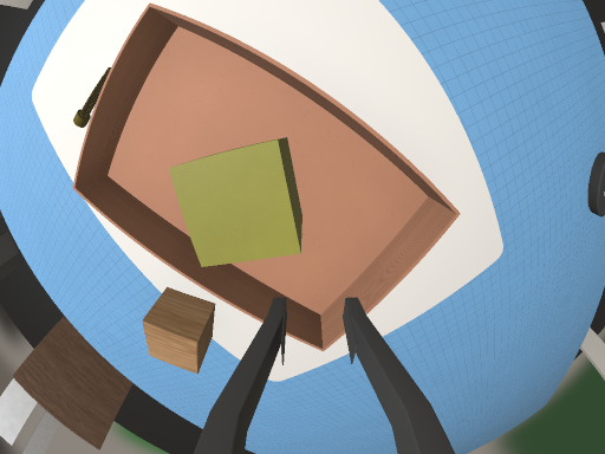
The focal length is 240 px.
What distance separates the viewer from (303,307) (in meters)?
0.205

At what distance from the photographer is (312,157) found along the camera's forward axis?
0.160 m

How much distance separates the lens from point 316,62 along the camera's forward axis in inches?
5.43

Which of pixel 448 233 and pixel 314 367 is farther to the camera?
pixel 314 367

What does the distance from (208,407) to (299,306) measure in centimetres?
29.5

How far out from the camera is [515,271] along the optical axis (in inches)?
7.89

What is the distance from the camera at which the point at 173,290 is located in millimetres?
207

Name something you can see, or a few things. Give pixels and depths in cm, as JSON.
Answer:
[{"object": "block", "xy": [241, 203], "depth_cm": 11.4}, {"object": "bolt", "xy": [88, 109], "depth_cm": 13.4}, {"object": "tray", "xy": [238, 104], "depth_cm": 14.7}]

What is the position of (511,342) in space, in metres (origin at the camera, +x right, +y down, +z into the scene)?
(0.324, 0.179, 0.252)

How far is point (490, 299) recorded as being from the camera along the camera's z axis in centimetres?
21.4

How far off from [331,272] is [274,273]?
4.6cm

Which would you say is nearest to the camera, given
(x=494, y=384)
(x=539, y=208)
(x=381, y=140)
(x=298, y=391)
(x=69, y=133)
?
(x=381, y=140)

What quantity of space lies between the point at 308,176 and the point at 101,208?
0.155 metres

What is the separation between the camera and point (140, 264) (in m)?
0.200

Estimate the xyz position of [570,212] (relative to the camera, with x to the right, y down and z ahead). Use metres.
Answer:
(0.333, -0.018, 0.171)

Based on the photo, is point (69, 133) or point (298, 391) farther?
point (298, 391)

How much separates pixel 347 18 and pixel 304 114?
80 mm

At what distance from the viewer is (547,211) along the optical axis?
0.565 feet
